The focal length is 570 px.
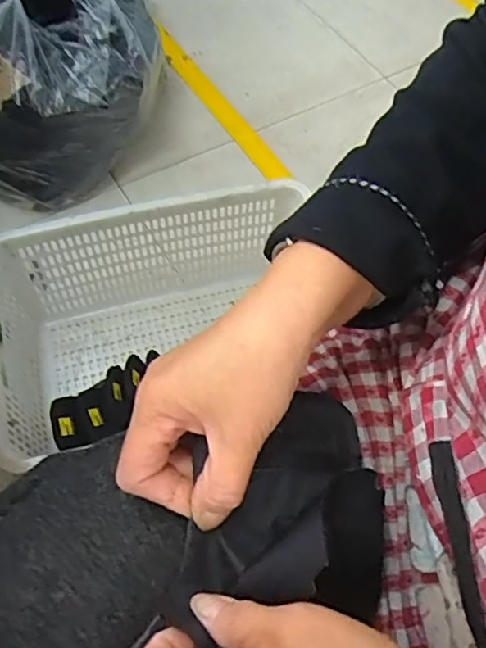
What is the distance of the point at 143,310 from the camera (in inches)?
45.79

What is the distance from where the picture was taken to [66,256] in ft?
3.37

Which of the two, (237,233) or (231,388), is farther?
(237,233)

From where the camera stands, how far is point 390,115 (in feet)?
1.11

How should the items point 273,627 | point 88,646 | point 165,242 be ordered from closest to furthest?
point 273,627
point 88,646
point 165,242

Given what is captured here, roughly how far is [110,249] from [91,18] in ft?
1.53

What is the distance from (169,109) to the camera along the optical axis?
144.9 cm

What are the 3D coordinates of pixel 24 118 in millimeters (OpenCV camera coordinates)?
(-425, -399, 1094)

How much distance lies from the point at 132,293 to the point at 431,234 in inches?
36.44

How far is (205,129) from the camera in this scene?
142.9cm

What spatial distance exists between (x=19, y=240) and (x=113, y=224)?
0.517 ft

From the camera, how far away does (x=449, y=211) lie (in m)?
0.30

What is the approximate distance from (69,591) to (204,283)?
935mm

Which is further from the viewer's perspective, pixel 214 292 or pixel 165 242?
pixel 214 292

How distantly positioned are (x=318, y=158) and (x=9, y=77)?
707 mm

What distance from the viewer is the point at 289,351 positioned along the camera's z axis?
276mm

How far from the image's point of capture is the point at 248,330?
274mm

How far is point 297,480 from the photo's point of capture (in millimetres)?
305

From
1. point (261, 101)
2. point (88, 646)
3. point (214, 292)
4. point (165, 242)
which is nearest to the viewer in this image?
point (88, 646)

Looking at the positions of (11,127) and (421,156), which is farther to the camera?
(11,127)

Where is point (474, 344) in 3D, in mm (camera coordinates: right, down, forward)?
(87, 8, 217)

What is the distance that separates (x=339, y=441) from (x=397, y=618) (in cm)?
9.7

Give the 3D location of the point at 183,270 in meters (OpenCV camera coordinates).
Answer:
(-0.120, -0.109, 1.157)
